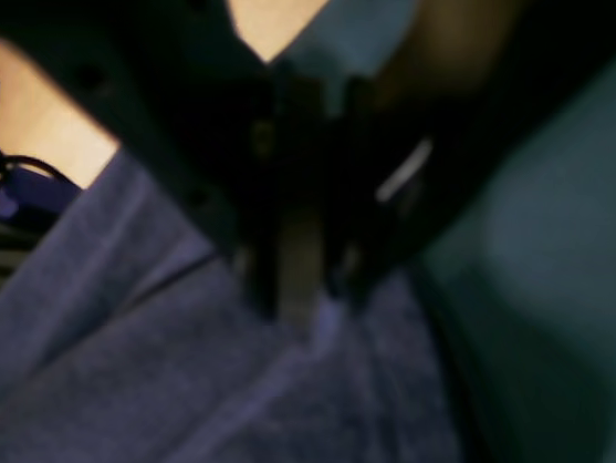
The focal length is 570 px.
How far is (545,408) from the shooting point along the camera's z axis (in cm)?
14.5

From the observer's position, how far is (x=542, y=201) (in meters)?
0.156

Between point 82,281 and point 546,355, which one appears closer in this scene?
point 546,355

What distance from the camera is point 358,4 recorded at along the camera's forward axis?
8.00 inches

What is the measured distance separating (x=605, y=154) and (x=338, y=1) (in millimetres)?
109

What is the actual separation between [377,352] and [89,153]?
59.69 inches

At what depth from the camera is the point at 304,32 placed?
21.4cm

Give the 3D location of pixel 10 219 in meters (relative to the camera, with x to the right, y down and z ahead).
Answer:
(-0.206, -0.008, 0.408)

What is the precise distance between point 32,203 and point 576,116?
0.370m

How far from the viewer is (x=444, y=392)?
0.502ft

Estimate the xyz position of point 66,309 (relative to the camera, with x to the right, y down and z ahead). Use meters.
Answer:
(-0.100, 0.033, 0.243)

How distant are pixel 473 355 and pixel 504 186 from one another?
0.049 metres

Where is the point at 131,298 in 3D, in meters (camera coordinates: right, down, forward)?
(-0.072, 0.027, 0.232)

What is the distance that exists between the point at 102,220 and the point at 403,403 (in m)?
0.151

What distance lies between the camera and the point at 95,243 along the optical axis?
0.784 ft

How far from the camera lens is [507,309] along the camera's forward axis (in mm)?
155

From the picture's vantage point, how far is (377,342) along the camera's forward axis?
15.9 cm

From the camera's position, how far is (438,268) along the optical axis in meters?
0.167

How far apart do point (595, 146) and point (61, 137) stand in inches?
65.06
